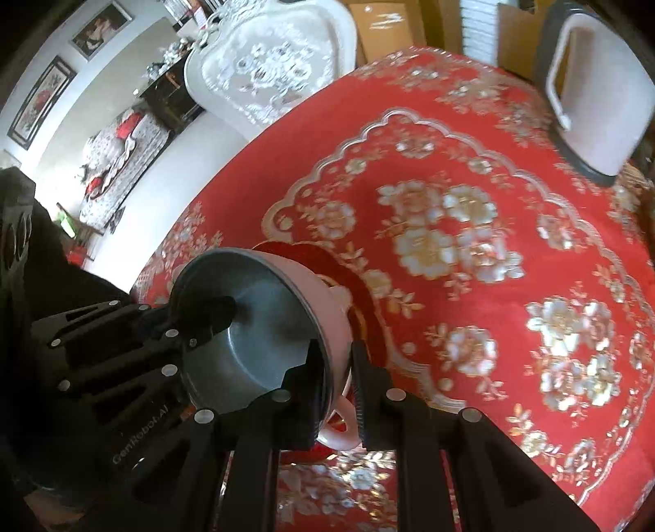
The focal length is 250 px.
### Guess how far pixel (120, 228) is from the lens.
2066 mm.

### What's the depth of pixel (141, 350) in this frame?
84 mm.

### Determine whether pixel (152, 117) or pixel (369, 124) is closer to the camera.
Pixel (369, 124).

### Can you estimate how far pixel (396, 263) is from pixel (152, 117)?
3337 mm.

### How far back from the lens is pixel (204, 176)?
1702 mm.

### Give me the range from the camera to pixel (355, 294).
194 mm.

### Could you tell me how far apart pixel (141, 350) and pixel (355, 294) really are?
151 mm.

